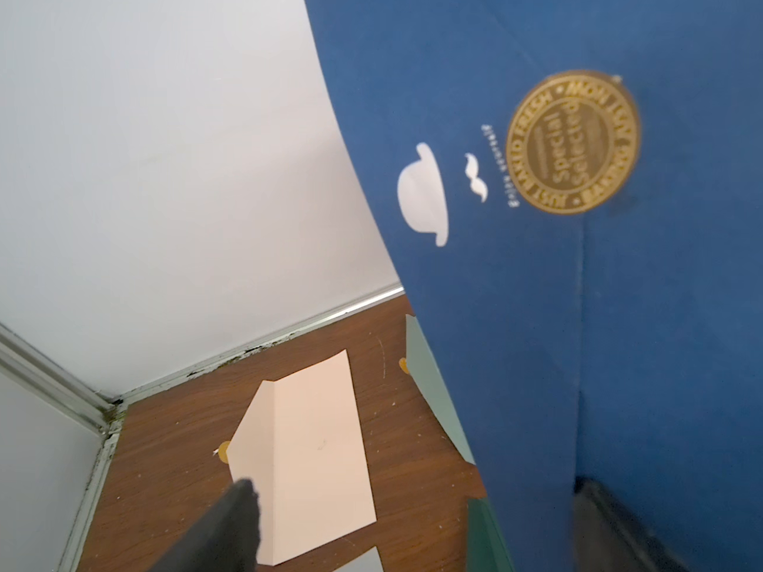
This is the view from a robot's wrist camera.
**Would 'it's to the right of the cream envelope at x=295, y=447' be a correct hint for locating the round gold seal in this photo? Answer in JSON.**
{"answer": "yes"}

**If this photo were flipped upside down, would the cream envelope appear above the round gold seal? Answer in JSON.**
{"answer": "yes"}

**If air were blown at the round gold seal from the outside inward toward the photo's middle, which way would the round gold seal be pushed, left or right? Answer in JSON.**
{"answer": "left"}

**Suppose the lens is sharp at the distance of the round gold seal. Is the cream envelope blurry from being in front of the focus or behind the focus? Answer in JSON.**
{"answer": "behind the focus"}

